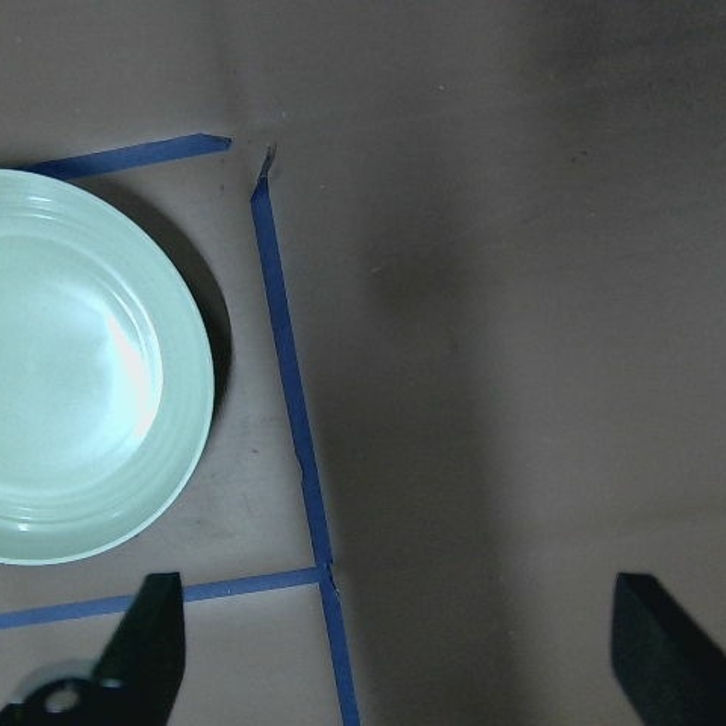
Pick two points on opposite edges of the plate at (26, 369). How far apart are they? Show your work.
Actual size ≈ 19.7 cm
Edge pixels: (24, 173), (24, 563)
Size in the image = 563 − 173 = 390 px
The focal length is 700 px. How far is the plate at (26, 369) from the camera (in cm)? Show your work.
Depth = focal length × actual size / size in the image = 700 × 19.7 / 390 = 35.4 cm
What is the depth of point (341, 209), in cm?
34.7
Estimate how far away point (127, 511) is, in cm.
36.5
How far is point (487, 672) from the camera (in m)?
0.403
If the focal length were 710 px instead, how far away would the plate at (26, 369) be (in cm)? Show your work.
Depth = focal length × actual size / size in the image = 710 × 19.7 / 390 = 35.9 cm
